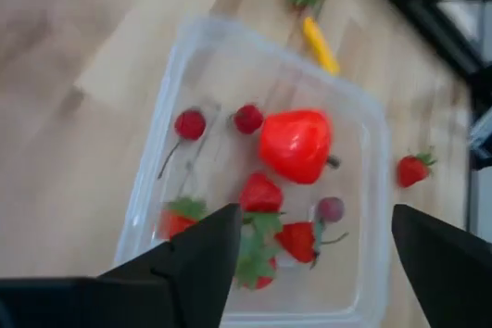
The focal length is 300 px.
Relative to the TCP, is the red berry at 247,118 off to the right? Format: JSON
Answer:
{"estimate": false}
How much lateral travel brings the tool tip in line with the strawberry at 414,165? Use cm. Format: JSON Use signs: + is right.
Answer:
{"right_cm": 12.6}
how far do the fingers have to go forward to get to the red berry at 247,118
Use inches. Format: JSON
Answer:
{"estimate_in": 5.1}
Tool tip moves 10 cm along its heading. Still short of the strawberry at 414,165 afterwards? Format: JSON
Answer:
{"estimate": true}
